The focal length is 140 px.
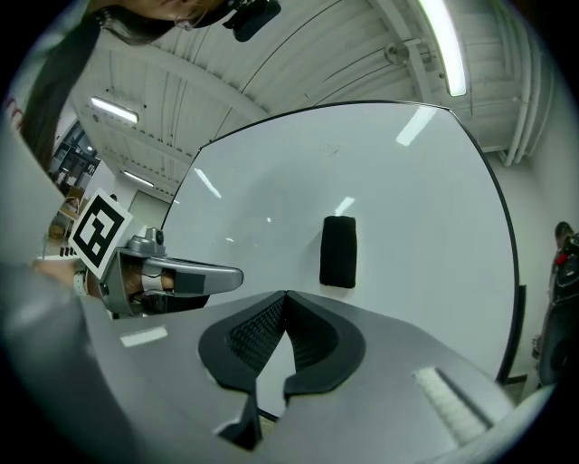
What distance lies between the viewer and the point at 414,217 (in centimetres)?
18.4

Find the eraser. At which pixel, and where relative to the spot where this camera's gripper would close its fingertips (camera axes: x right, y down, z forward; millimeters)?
(338,252), offset (83, -18, 99)

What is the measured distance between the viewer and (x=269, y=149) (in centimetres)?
38.0

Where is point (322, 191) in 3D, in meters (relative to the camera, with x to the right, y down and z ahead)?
(0.065, -0.077, 0.266)

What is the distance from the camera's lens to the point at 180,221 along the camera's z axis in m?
0.456

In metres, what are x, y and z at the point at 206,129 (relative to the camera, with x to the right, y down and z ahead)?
(-1.378, -1.663, 1.750)

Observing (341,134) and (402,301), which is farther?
(341,134)

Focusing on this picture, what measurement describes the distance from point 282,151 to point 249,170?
0.369ft

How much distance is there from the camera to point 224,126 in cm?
170.2

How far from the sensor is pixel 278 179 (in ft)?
1.054

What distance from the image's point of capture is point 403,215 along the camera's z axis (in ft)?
0.634

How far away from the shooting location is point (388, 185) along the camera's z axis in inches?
8.60

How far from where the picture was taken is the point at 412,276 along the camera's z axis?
0.161m

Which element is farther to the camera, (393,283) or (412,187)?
(412,187)

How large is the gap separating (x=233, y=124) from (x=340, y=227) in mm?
2329

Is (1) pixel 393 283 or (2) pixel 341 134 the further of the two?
(2) pixel 341 134

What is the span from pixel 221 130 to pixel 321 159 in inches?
93.23

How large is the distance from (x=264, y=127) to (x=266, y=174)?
262 mm
